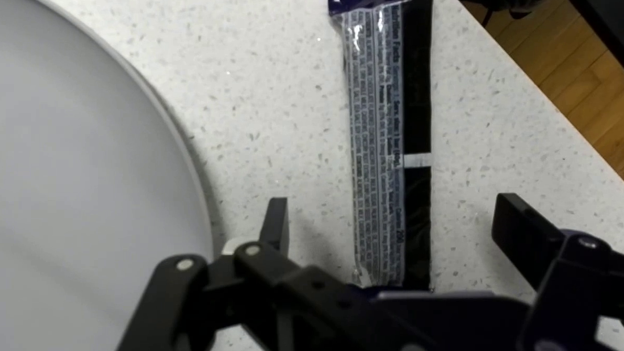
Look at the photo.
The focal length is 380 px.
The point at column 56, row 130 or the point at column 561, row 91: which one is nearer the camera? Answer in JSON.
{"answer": "point at column 56, row 130"}
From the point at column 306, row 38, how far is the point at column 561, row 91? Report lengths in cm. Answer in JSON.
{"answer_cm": 104.2}
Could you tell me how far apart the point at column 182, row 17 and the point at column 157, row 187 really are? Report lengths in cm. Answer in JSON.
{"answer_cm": 8.2}
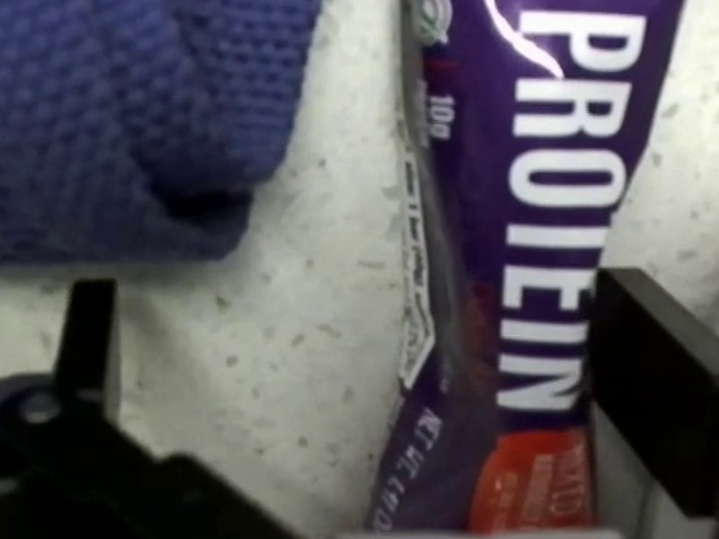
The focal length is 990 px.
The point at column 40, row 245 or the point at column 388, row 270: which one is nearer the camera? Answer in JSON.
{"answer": "point at column 40, row 245"}
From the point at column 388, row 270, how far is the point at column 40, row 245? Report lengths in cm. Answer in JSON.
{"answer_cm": 6.2}
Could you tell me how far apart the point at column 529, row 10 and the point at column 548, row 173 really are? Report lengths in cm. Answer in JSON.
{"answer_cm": 2.2}
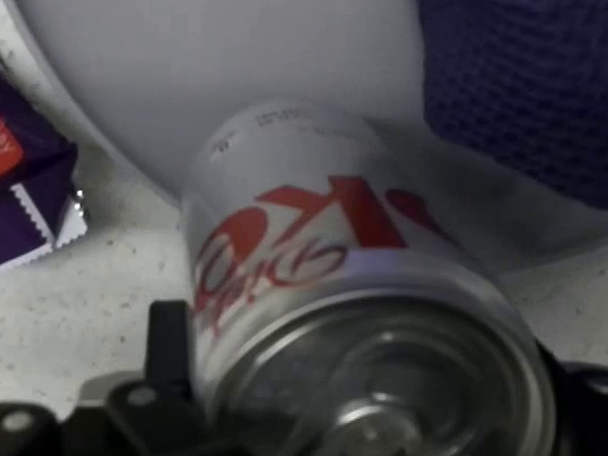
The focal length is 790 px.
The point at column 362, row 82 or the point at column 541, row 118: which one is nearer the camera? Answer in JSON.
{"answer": "point at column 541, row 118"}
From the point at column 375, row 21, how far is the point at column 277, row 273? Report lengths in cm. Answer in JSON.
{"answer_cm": 12.2}
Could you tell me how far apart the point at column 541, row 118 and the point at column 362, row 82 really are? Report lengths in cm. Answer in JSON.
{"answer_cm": 5.8}
